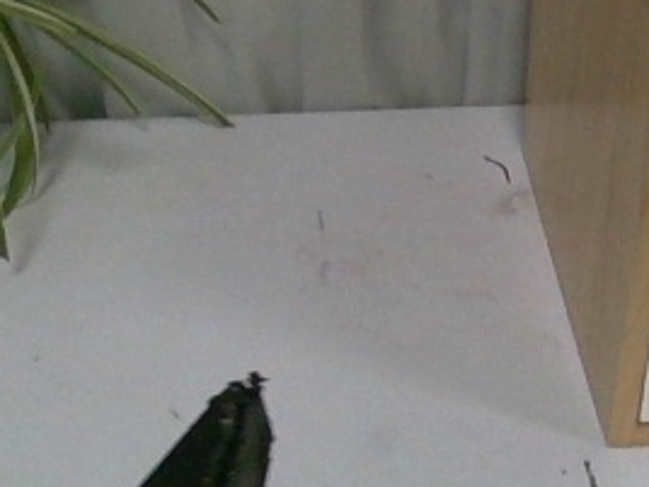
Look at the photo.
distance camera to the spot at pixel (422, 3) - 65 cm
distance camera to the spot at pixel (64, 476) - 44 cm
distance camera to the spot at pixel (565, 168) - 49 cm
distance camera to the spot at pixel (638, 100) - 35 cm
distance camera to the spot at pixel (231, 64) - 68 cm
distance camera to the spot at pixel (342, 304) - 52 cm
